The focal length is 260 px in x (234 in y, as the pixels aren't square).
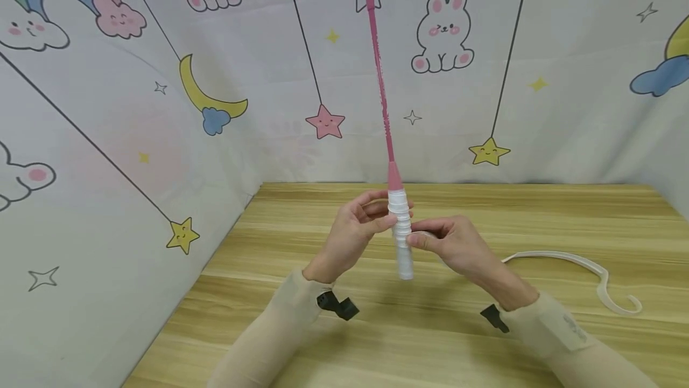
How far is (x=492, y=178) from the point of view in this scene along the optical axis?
0.686 meters

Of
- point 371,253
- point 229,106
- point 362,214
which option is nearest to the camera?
point 362,214

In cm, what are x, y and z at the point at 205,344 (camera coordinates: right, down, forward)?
(-25.7, 30.0, 47.2)

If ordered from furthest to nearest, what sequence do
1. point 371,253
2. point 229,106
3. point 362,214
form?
point 229,106 > point 371,253 > point 362,214

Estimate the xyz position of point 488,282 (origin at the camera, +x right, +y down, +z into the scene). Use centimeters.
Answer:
(17.7, 12.6, 33.5)

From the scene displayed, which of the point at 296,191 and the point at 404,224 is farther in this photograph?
the point at 296,191

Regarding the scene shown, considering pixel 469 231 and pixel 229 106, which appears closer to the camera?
pixel 469 231

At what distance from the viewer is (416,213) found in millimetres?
602

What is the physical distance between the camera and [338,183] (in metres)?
0.800

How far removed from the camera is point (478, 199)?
2.070ft

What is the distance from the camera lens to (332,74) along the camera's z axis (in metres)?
0.585

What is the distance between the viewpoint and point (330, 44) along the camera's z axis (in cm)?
54.0

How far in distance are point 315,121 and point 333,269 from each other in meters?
0.453

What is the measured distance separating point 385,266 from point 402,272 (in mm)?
155

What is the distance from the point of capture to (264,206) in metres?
0.756

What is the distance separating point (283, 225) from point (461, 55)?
57.7 cm

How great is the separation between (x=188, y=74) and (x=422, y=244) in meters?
0.636

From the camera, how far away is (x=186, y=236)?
569mm

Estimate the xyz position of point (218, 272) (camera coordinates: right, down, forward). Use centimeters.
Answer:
(-29.5, 19.8, 59.3)

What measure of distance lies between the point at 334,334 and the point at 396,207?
0.910 feet

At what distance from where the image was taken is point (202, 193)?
625 mm

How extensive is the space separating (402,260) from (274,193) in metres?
0.522

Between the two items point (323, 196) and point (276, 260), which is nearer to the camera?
point (276, 260)
